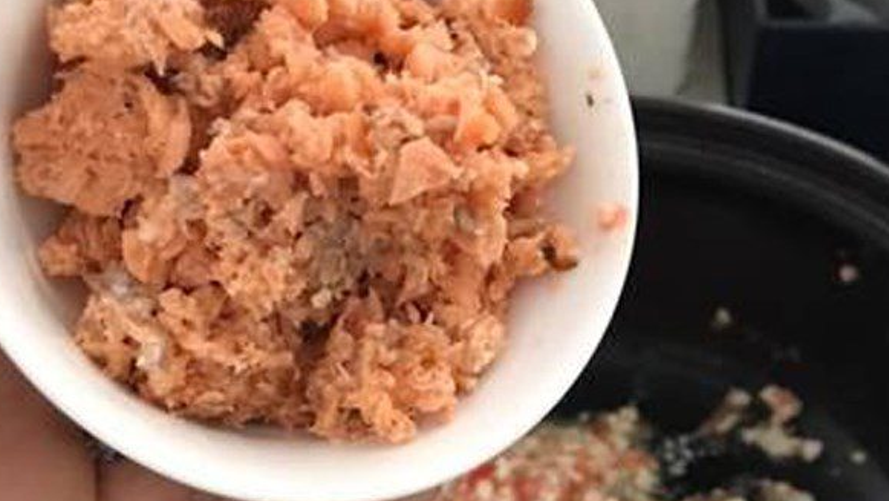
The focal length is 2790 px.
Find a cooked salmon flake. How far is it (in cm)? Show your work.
Pixel: (293, 178)
Endpoints: (54, 8), (504, 325)
Size in pixels = √((504 - 54)² + (325 - 8)²) = 550 px
Physical size ≈ 7.0 cm
Depth = focal length · physical size / size in pixels = 2790 · 7.0 / 550 = 35.5 cm
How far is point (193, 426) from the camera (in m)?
0.357
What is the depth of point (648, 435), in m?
0.492
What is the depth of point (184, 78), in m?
0.356
